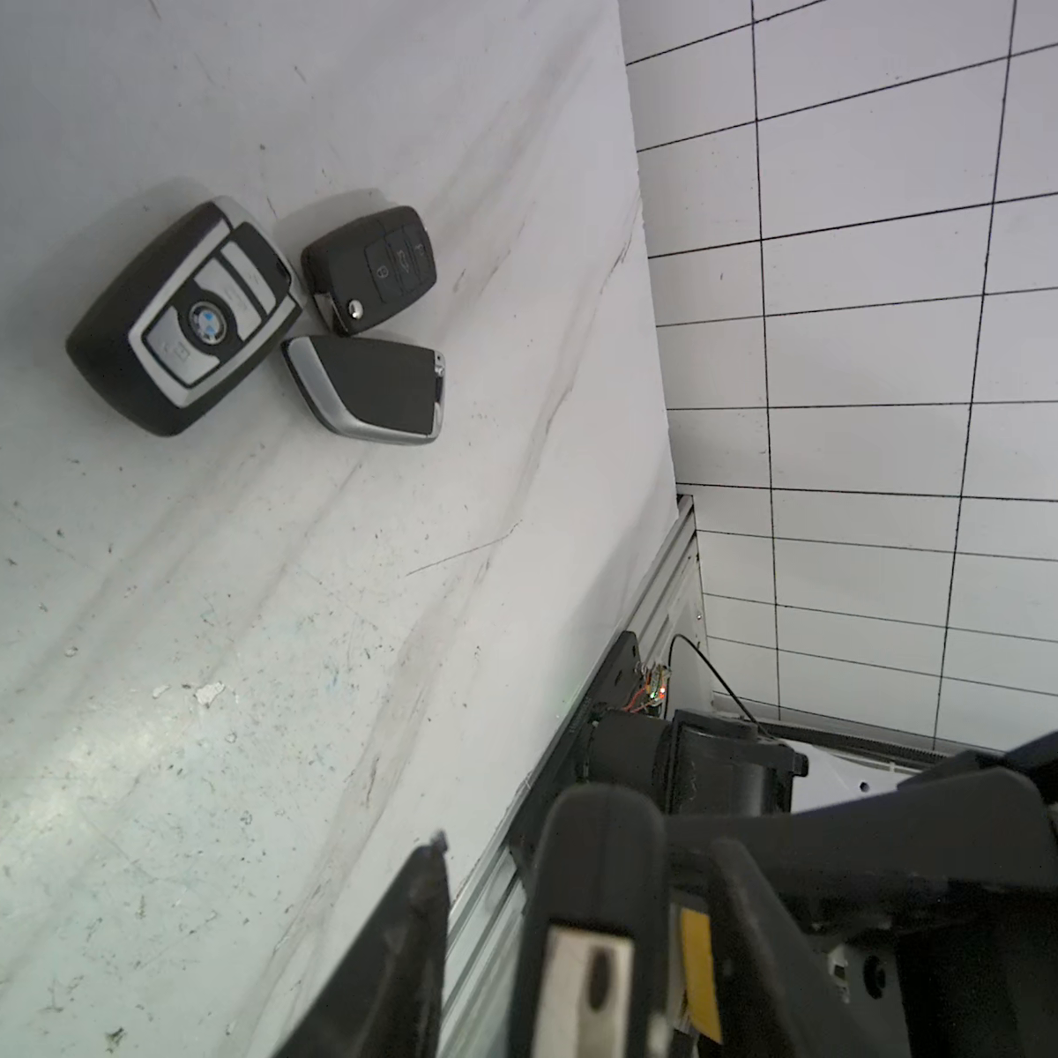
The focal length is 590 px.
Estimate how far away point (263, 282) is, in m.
0.189
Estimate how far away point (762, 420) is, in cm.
58.6
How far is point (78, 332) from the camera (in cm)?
15.3
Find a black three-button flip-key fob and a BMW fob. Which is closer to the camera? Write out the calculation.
Black three-button flip-key fob: at (367, 262), depth ≈ 22.8 cm
BMW fob: at (197, 310), depth ≈ 17.1 cm
Compare the depths: 17.1 < 22.8
Closer: BMW fob
